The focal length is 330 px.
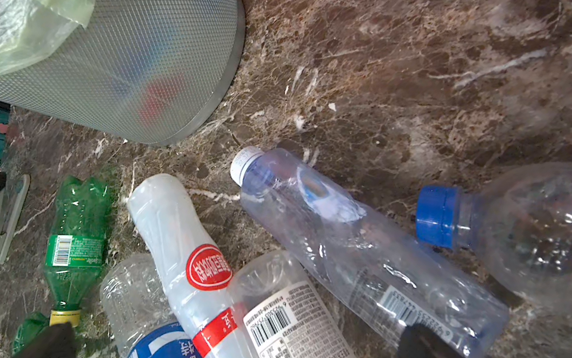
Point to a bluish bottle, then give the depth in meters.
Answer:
(352, 252), 0.192 meters

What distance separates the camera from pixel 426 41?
251 mm

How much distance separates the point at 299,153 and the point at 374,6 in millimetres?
129

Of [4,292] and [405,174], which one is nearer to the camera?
[405,174]

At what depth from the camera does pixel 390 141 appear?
249 mm

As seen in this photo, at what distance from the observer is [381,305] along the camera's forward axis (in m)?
0.18

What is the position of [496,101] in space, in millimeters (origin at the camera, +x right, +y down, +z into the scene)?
(128, -47, 224)

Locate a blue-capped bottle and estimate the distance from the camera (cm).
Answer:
[552, 243], 15.4 cm

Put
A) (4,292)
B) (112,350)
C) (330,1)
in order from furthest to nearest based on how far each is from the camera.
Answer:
(4,292) > (112,350) > (330,1)

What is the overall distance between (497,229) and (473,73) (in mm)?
112

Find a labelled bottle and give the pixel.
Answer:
(296, 349)

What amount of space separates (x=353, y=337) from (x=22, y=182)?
2.033 feet

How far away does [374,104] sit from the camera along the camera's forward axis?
26.0cm

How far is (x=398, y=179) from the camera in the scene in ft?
0.79

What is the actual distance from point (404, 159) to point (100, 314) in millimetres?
365

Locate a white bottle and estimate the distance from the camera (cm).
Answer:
(186, 258), 25.0 cm

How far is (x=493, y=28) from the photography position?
0.765ft

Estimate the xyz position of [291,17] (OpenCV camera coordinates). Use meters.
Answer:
(0.003, -0.148, 0.316)

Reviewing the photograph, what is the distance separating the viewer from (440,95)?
24.0 centimetres

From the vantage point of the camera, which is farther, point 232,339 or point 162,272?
point 162,272

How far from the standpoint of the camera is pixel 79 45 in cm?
20.7
